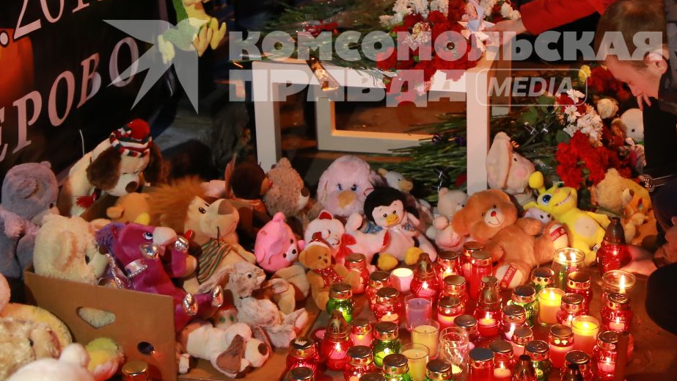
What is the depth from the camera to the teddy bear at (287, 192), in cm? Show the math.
Opposite edges: (286, 158), (286, 219)
True span across the line of sight ≈ 21.0 cm
Apparent span = 219 - 158 = 61 px
Focal length ≈ 960 px
Depth = focal length · true span / apparent span = 960 · 21.0 / 61 = 330.5 cm
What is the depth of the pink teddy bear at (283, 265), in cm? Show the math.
Opposite edges: (264, 225), (302, 300)
True span across the line of sight ≈ 26.5 cm
Apparent span = √((302 - 264)² + (300 - 225)²) = 84 px
Depth = focal length · true span / apparent span = 960 · 26.5 / 84 = 302.9 cm
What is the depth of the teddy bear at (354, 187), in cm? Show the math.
Opposite edges: (364, 160), (325, 211)
True span across the line of sight ≈ 22.3 cm
Apparent span = √((364 - 325)² + (211 - 160)²) = 64 px
Depth = focal length · true span / apparent span = 960 · 22.3 / 64 = 334.5 cm
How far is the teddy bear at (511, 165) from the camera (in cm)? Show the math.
Opposite edges: (506, 133), (489, 187)
True span across the line of sight ≈ 20.3 cm
Apparent span = √((506 - 489)² + (187 - 133)²) = 57 px
Depth = focal length · true span / apparent span = 960 · 20.3 / 57 = 341.9 cm
